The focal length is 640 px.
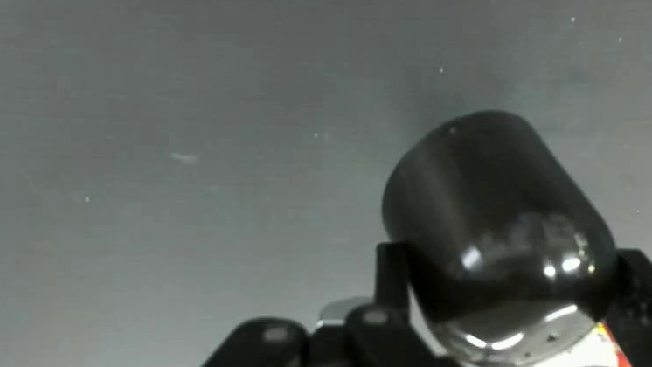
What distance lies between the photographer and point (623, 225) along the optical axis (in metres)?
0.380

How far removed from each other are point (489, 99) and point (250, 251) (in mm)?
153

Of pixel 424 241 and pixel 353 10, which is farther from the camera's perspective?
pixel 353 10

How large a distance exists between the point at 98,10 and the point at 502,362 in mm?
215

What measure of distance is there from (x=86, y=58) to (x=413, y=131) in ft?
0.497

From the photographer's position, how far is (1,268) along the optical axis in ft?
1.146

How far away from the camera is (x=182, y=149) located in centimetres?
31.7

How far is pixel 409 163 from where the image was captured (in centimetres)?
16.7

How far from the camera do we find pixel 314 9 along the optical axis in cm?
28.2

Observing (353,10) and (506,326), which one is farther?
(353,10)

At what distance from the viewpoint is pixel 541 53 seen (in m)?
0.304

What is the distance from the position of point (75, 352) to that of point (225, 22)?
226mm

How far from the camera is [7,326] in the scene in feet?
1.225

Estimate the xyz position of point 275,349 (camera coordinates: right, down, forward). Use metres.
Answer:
(-0.008, 0.029, 0.111)

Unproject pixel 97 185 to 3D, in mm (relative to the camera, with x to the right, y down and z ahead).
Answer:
(-109, 1, 324)

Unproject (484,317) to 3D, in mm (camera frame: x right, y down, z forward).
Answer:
(37, 31, 145)

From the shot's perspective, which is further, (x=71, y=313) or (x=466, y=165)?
(x=71, y=313)

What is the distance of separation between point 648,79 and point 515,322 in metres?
0.231

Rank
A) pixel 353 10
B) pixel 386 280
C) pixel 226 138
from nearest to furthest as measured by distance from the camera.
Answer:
pixel 386 280, pixel 353 10, pixel 226 138

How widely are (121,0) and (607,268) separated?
0.218 m

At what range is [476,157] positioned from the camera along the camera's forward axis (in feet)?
0.520

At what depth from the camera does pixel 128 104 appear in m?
0.301

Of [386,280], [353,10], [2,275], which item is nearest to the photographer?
[386,280]
